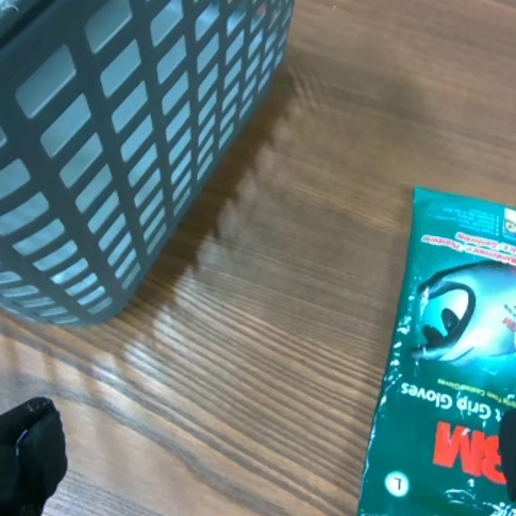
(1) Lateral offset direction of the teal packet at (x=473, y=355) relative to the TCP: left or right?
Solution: Right
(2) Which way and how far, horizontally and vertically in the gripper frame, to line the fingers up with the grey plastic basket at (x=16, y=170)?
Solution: 98 mm to the left; 26 mm up
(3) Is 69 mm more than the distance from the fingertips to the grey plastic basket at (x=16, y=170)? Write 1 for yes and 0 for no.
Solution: 0
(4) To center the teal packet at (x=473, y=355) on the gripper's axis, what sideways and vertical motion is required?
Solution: 140 mm to the right; 152 mm down
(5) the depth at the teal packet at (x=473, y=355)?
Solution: 355 mm
